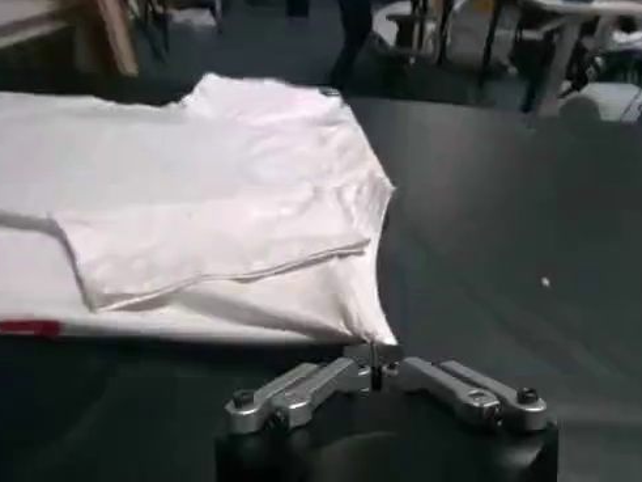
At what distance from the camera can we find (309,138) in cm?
46.1

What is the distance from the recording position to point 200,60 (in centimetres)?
354.1

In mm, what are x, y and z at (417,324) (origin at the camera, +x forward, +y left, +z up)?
(264, -61, -52)

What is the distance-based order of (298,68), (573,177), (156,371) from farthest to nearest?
(298,68) > (573,177) > (156,371)

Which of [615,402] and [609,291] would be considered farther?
[609,291]

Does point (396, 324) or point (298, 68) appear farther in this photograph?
point (298, 68)

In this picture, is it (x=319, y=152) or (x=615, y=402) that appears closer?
(x=615, y=402)

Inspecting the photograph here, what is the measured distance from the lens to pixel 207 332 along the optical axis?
9.80 inches

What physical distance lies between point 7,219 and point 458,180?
375 mm

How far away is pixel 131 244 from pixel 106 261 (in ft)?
0.070

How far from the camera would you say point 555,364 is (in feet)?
0.783

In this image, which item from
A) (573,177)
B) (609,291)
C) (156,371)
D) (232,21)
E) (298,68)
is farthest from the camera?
(232,21)

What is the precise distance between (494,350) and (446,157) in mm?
248

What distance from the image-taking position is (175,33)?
4.162 metres

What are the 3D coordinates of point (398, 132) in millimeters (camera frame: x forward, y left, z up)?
(484, -89, 123)

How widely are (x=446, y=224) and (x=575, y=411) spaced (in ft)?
0.560

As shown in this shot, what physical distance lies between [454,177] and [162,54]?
12.340 feet

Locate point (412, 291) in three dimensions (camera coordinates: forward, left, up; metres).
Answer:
(0.286, -0.062, -0.034)

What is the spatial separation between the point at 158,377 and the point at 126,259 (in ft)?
0.310

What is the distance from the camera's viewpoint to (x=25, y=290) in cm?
27.6

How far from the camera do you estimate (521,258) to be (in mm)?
313

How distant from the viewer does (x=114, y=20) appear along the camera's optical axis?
1061mm

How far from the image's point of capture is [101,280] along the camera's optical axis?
27.4 cm
